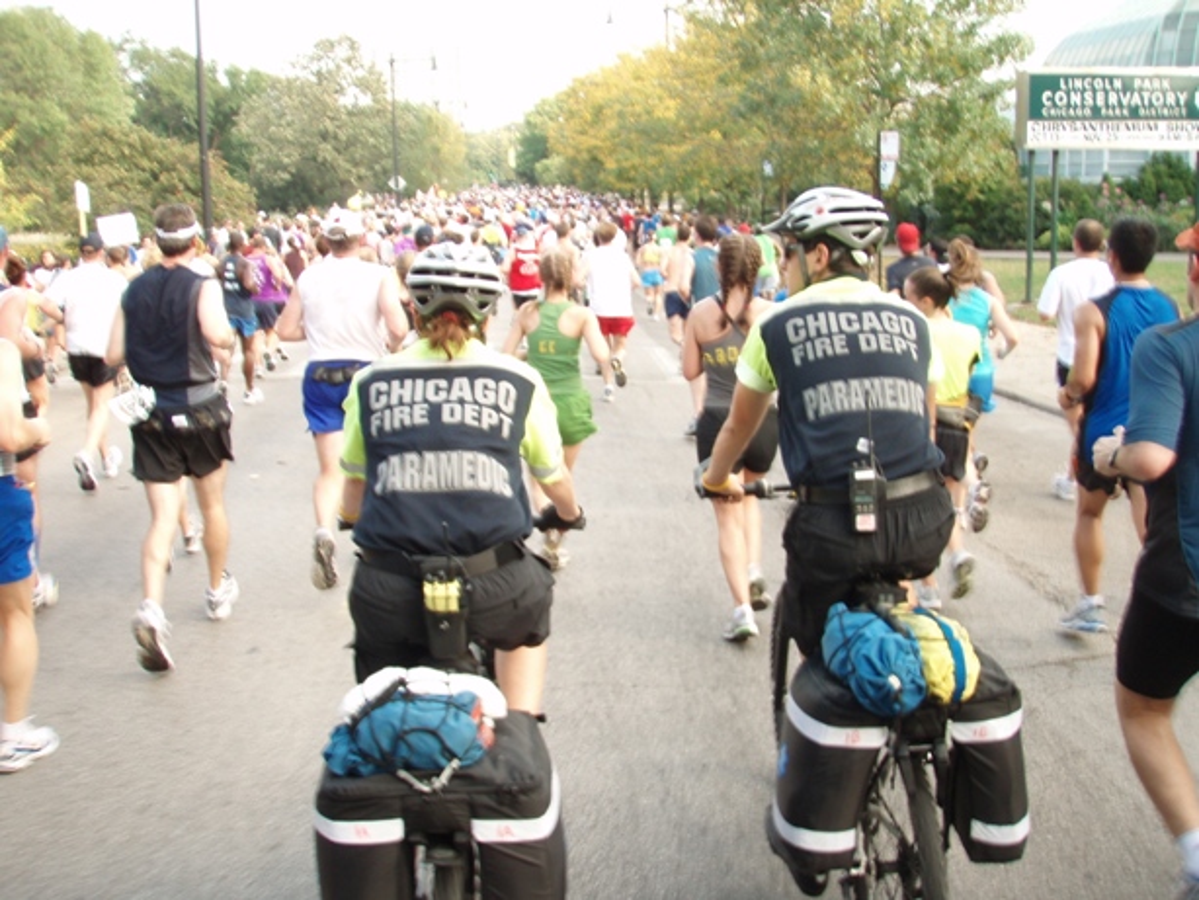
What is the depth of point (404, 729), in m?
3.029
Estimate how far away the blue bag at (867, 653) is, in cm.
335.4
